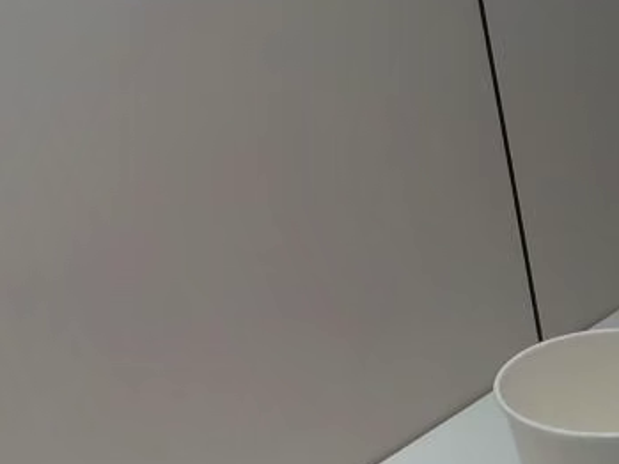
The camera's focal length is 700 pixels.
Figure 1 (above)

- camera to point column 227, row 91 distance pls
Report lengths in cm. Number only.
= 37.8
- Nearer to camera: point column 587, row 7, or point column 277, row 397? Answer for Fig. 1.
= point column 277, row 397
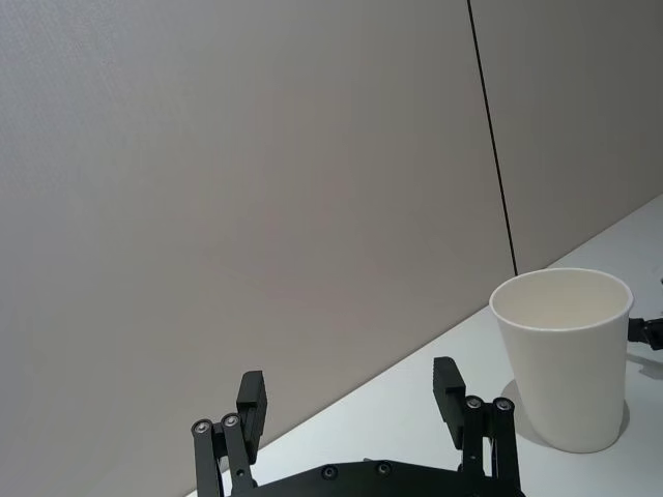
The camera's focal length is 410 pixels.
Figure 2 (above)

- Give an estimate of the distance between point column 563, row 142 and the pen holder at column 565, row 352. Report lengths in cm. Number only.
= 38.4
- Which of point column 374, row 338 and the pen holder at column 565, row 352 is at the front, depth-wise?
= pen holder at column 565, row 352
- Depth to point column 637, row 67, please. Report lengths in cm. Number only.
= 58.2
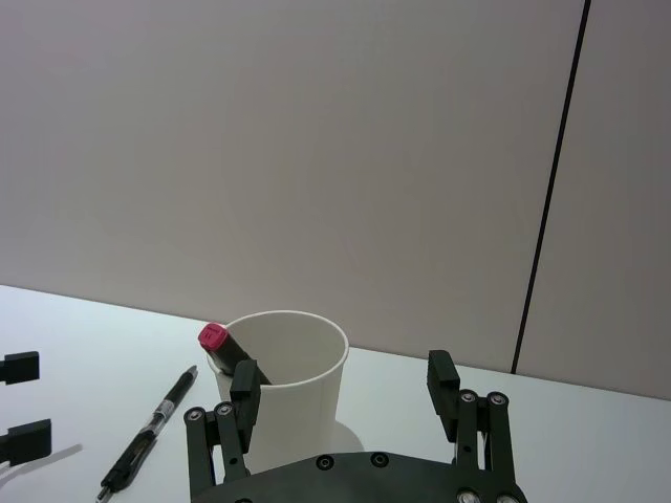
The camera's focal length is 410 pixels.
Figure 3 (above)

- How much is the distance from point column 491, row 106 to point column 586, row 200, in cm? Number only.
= 11.1
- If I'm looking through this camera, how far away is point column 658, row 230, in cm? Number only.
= 33.1
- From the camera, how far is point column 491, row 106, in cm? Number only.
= 33.5
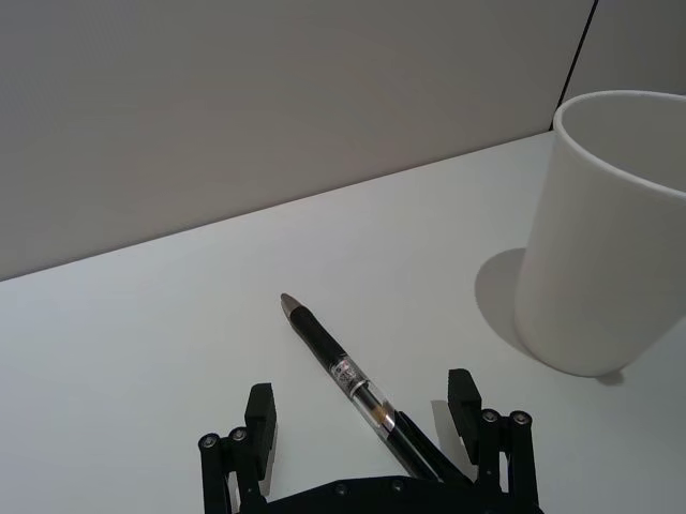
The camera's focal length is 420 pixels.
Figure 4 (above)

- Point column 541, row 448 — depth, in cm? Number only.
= 17.8
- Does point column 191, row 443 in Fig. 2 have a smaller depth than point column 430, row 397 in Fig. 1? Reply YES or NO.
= YES
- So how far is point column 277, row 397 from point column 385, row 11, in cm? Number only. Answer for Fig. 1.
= 24.0
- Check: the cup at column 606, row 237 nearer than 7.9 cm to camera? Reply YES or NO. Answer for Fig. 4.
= NO
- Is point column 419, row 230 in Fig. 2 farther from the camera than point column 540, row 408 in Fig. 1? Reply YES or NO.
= YES
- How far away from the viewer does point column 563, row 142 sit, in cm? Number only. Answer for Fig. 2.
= 52.9
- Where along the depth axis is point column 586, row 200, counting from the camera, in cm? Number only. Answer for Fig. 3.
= 33.9
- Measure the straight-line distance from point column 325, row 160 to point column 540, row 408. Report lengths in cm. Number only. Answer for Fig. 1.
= 18.2
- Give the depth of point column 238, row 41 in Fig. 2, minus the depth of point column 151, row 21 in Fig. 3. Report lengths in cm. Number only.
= -6.6
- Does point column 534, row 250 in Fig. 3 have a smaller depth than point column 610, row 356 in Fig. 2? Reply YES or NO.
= NO
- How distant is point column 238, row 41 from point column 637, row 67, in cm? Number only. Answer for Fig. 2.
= 58.2
